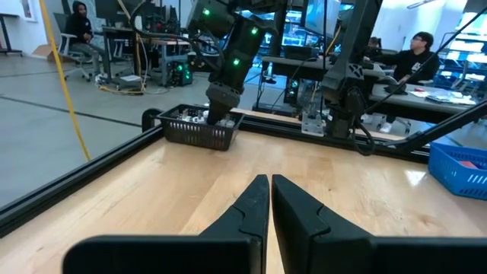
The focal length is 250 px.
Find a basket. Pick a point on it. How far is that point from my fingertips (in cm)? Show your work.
Where the fingertips would meet: pixel (268, 182), depth: about 11.0 cm
Basket: pixel (214, 137), depth: about 46.6 cm
Forward = object depth - fingertip depth = 46.6 - 11.0 = 35.6 cm
Right of the fingertips: about -6.9 cm
Down from the fingertips: about -2.4 cm
Distance = sqrt(forward^2 + right^2 + down^2) = sqrt(35.6^2 + (-6.9)^2 + (-2.4)^2) = 36.3 cm
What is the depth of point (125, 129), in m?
2.475
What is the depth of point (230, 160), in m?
0.447
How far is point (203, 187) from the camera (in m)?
0.360
